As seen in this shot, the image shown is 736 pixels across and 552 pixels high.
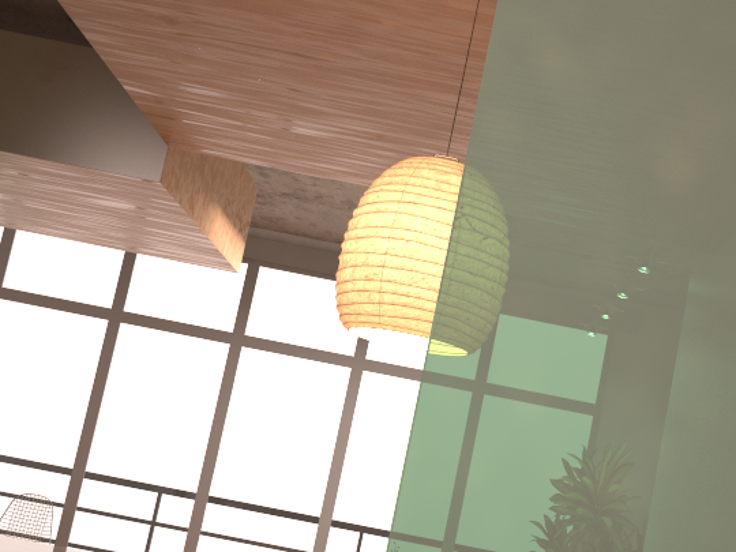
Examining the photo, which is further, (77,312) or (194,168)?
(77,312)

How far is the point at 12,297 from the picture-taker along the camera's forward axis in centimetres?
1027

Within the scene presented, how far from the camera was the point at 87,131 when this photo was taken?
5.84 meters

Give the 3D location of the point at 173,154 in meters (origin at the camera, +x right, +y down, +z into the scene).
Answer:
(-0.92, -0.57, 5.91)

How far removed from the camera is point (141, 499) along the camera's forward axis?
988 centimetres

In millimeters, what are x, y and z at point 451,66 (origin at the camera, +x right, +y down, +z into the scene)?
(276, -680, 3955)

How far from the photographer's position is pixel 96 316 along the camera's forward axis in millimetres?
10192

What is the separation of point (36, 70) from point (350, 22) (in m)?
2.60

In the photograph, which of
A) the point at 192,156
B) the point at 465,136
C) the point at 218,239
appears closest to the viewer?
the point at 465,136

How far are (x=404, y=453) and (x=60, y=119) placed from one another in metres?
4.84

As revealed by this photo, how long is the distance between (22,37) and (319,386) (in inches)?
184

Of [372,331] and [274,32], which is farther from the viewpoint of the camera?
[274,32]

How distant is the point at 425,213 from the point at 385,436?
722 centimetres

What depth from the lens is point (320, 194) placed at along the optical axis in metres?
8.62

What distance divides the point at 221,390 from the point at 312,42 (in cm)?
628

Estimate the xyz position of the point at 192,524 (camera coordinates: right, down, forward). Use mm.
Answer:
(-1411, 2010, 9806)

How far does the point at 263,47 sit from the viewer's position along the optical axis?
419 cm

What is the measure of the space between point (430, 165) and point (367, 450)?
7.18 metres

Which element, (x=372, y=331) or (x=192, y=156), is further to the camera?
(x=192, y=156)

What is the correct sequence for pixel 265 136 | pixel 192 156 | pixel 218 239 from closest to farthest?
pixel 265 136, pixel 192 156, pixel 218 239

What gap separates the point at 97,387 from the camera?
10.1 m

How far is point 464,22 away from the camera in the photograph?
11.8 feet

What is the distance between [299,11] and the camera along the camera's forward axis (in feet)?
12.5
